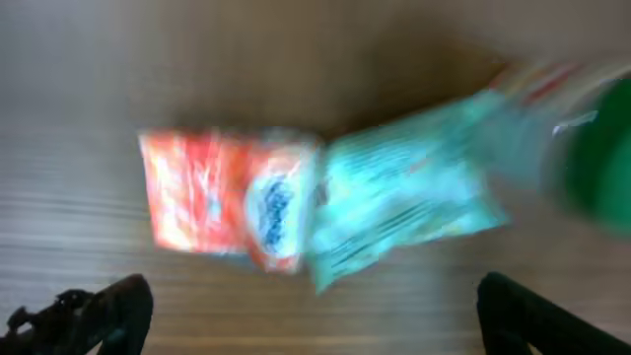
Q: If a caption for this image read 'the red-and-white packet located at <212, 201> is on the right, the teal packet located at <404, 198> is on the left', would the caption contain an error?
A: Yes
Q: If the camera image is displayed rotated a half-turn, which side, right or left, would the red-and-white packet located at <212, 201> be on relative to the teal packet located at <404, 198>?
A: Right
